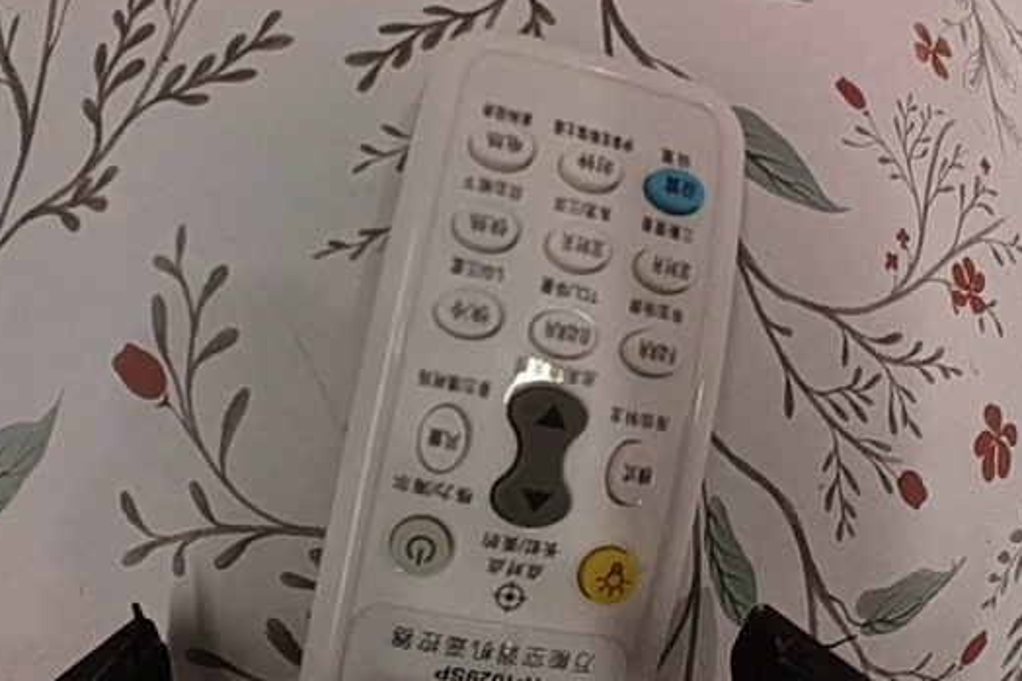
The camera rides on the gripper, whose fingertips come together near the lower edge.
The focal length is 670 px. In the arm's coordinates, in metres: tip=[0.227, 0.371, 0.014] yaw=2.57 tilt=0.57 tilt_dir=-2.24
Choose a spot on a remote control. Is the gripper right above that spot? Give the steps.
Remote control: at (506, 557)
Going straight down, the gripper lands at: (450, 657)
Error right in the picture ≈ 0.006 m
Error up in the picture ≈ 0.020 m
Picture right, in the arm's axes = (cos(yaw), sin(yaw)) = (cos(2.57), sin(2.57)) = (-0.841, 0.541)
Picture up, in the arm's axes = (-sin(yaw), cos(yaw)) = (-0.541, -0.841)
Move = error right × picture right + error up × picture up = 0.006 × (-0.841, 0.541) + 0.020 × (-0.541, -0.841) = (-0.016, -0.014) m
New position = tip + move = (0.227, 0.371) + (-0.016, -0.014) = (0.211, 0.357) m
Distance to move = √((-0.016)² + (-0.014)²) = 0.021 m
Lined up (within 0.02 m)? 0.021 ≥ 0.02, so no
